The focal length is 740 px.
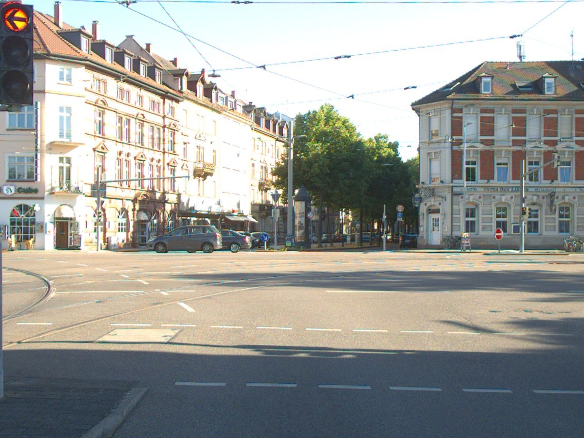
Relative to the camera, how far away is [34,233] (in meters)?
60.2

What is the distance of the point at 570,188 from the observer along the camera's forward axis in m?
57.8

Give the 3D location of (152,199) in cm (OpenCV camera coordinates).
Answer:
(-1324, -179, 7001)

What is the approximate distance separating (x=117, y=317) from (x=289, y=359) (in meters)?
4.26

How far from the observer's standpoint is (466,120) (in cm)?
5808

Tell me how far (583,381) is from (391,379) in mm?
1957

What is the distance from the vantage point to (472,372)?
25.7 feet

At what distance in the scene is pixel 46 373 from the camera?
23.6ft

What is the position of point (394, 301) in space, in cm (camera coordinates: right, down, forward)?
(204, 157, 1471)

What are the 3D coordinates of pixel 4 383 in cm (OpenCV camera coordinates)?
(-239, 130, 613)

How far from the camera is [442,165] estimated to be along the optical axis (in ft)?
191

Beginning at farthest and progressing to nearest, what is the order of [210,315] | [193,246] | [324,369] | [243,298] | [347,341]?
[193,246] → [243,298] → [210,315] → [347,341] → [324,369]

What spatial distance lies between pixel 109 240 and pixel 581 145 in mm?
39277

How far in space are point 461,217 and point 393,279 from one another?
1545 inches

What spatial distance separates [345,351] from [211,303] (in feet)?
17.0

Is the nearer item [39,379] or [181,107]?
[39,379]

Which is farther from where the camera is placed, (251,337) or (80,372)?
(251,337)

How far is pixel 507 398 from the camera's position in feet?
22.0

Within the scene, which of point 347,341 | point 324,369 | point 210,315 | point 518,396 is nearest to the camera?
point 518,396

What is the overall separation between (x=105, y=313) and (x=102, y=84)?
5312 centimetres

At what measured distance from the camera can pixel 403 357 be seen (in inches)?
338

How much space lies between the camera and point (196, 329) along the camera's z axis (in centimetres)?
1033
